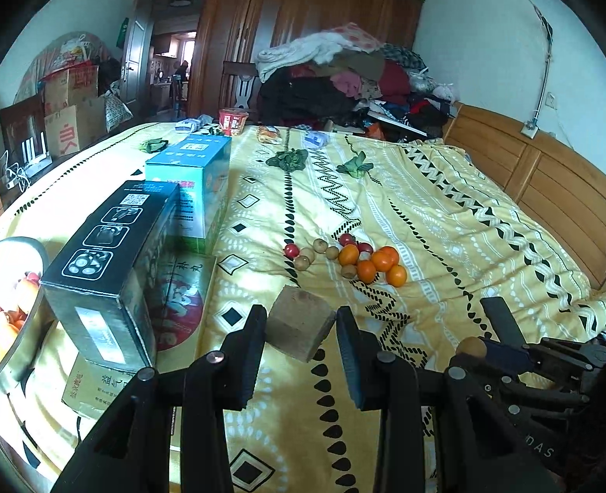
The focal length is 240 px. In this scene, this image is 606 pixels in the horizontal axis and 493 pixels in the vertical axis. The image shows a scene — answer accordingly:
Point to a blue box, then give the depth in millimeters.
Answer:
[191,186], 251 millimeters

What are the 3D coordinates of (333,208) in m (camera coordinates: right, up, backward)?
(0.067, 0.083, -0.520)

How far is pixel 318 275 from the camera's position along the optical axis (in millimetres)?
364

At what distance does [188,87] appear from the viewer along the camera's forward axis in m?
1.549

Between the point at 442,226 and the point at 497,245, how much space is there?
179 mm

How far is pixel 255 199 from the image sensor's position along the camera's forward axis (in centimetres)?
48.2

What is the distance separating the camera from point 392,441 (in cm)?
4.0

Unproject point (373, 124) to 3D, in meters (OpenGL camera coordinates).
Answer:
(0.456, 0.796, -1.375)

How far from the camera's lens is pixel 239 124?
0.897m

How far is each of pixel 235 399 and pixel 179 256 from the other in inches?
10.39

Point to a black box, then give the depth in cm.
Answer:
(109, 264), 11.6 cm

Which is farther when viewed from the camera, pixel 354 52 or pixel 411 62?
pixel 411 62

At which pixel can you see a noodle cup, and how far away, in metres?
[232,121], 0.869 metres

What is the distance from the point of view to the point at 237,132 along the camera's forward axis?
3.025 feet

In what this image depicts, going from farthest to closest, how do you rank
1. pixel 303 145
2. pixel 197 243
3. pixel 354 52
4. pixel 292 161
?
pixel 354 52, pixel 303 145, pixel 292 161, pixel 197 243

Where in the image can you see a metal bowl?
(30, 319)

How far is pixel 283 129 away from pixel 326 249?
0.964 meters

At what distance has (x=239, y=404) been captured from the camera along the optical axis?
0.196 ft

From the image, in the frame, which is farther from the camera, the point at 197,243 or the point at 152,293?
the point at 197,243

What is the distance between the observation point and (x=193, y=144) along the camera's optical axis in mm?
307

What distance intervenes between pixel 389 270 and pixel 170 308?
0.329 m
